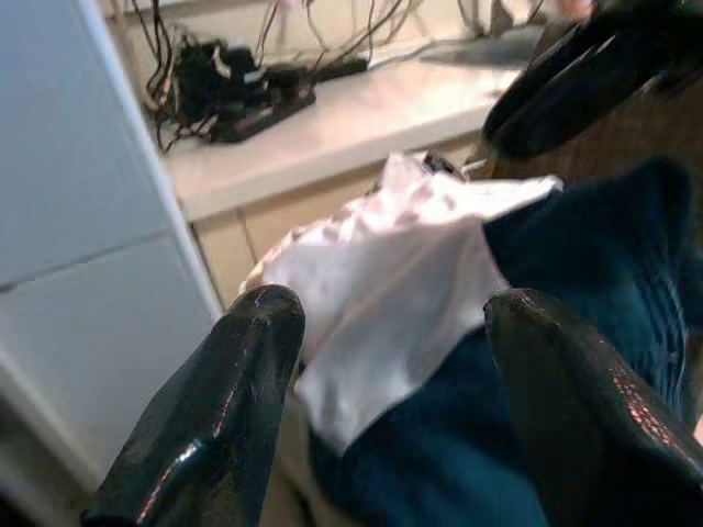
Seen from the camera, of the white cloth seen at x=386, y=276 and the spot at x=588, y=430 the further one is the white cloth seen at x=386, y=276.
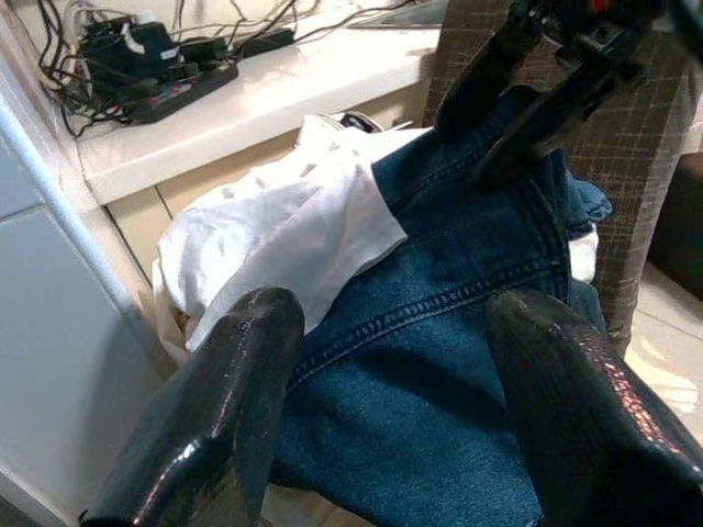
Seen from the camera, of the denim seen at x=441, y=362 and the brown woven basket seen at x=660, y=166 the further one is the brown woven basket.
